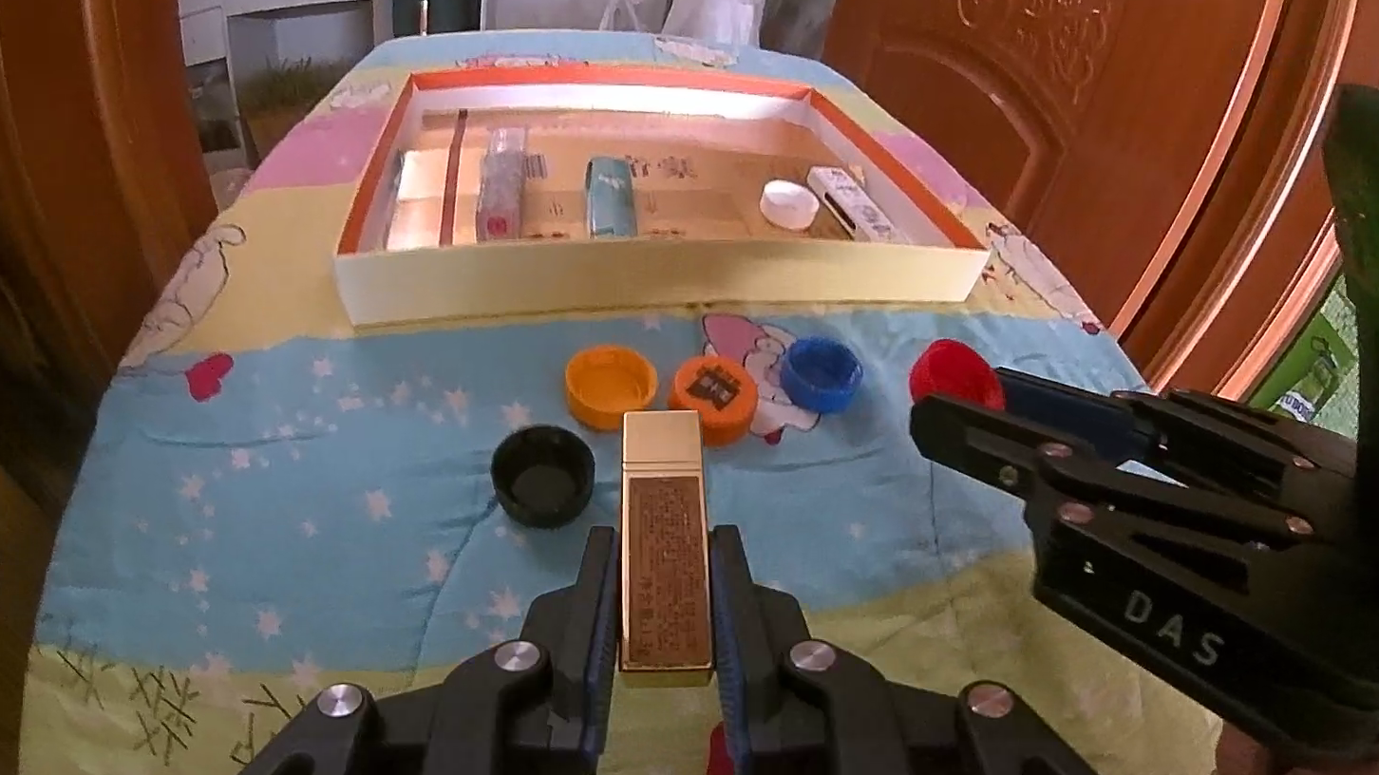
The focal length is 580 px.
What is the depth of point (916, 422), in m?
0.151
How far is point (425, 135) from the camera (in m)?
0.318
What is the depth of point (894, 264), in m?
0.250
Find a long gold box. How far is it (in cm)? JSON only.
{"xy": [661, 547], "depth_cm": 11.4}
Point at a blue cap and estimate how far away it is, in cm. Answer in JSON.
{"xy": [822, 373], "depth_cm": 21.7}
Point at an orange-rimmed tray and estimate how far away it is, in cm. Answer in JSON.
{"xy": [664, 288], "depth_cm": 23.1}
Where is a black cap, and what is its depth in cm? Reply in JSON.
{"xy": [542, 473], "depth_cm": 16.9}
